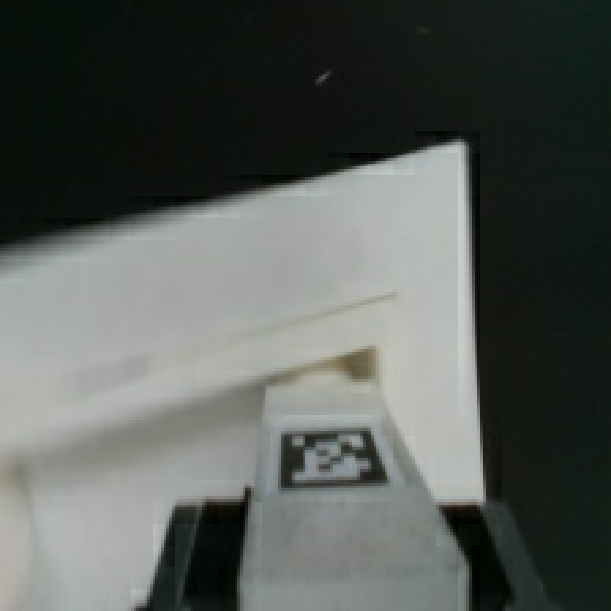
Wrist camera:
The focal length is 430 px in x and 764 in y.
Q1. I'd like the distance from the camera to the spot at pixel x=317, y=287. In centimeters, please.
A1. Roughly 11.7 cm.

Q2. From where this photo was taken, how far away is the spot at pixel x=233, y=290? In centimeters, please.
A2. Roughly 11.6 cm.

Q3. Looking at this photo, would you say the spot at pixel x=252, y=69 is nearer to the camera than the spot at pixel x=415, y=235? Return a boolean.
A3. False

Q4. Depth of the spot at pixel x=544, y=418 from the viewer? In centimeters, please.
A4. Roughly 15.3 cm.

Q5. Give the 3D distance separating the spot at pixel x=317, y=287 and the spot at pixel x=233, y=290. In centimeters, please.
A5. Roughly 2.3 cm.

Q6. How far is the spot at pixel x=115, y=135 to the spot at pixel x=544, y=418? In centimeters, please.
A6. Roughly 15.5 cm.

